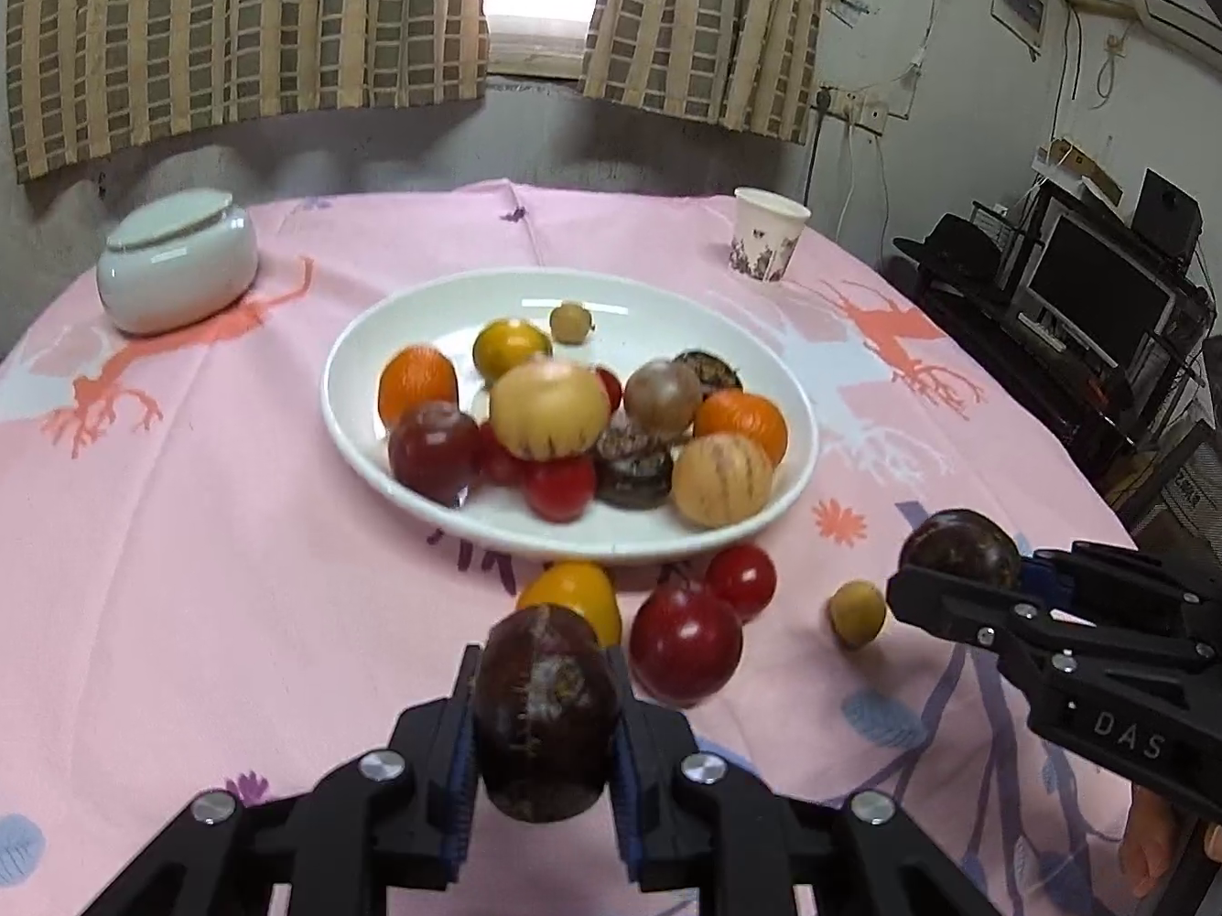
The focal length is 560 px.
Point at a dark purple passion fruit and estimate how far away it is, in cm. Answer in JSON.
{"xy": [547, 710], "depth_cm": 9.2}
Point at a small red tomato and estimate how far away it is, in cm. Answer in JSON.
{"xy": [742, 581], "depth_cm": 20.6}
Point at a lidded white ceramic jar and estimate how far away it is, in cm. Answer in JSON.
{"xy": [179, 261], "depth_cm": 30.7}
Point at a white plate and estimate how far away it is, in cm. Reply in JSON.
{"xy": [719, 328], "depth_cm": 33.8}
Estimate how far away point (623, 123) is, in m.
0.887
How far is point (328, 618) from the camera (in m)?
0.202
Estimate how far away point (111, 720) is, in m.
0.155
